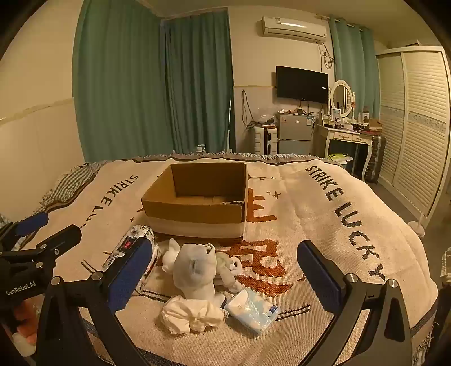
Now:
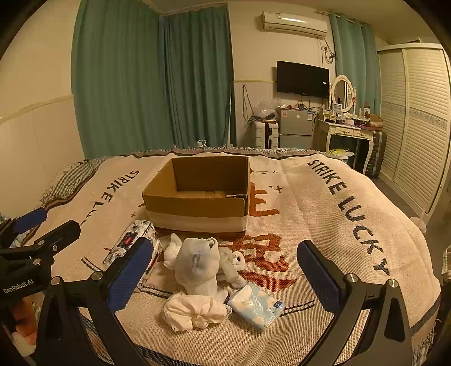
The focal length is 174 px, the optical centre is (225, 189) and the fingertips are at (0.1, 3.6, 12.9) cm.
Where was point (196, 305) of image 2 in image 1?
[193, 309]
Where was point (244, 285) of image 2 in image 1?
[241, 289]
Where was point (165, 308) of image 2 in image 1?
[163, 312]
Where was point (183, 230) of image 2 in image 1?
[181, 235]
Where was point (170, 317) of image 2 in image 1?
[168, 320]
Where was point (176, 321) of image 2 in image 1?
[174, 324]
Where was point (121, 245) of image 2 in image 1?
[121, 249]
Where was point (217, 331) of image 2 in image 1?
[214, 335]
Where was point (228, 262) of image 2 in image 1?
[225, 268]
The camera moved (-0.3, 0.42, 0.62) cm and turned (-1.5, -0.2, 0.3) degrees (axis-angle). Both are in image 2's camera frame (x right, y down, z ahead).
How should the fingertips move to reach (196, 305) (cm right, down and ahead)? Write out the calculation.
Match in image 1: (193, 309)
Lens distortion: too large to triangulate
Depth ≈ 19.3 cm
Right of the camera ≈ -3.9 cm
Down from the camera ≈ 15.6 cm
Offset = (right, down, depth) − fingertips = (-3.9, 15.6, 19.3) − (0.1, 3.6, 12.9) = (-4.0, 12.0, 6.4) cm
If I closed now, would that point be between the fingertips? no
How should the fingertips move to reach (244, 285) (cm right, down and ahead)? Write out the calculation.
Match in image 1: (241, 289)
Lens distortion: too large to triangulate
Depth ≈ 24.3 cm
Right of the camera ≈ 3.1 cm
Down from the camera ≈ 15.1 cm
Offset = (right, down, depth) − fingertips = (3.1, 15.1, 24.3) − (0.1, 3.6, 12.9) = (3.0, 11.5, 11.4) cm
If I closed now, would that point be between the fingertips? no
